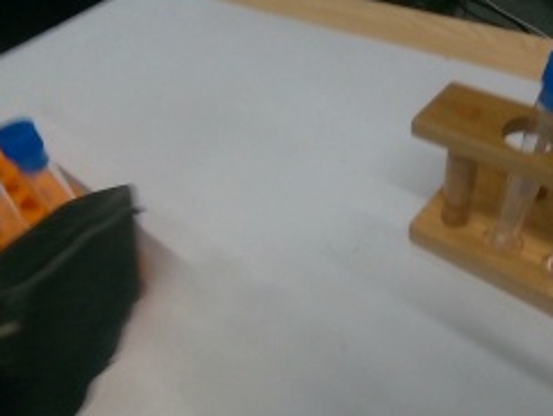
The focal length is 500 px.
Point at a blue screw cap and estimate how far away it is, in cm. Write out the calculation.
Position in the image: (17, 140)
Opposite edges: (9, 124), (35, 170)
Span in pixels = sqrt((35 - 9)**2 + (170 - 124)**2) = 53 px
Actual span ~ 2.1 cm
Depth = focal length * actual span / span in pixels = 500 * 2.1 / 53 = 19.8 cm
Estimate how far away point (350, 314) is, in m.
0.247
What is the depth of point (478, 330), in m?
0.233
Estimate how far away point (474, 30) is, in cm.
46.6
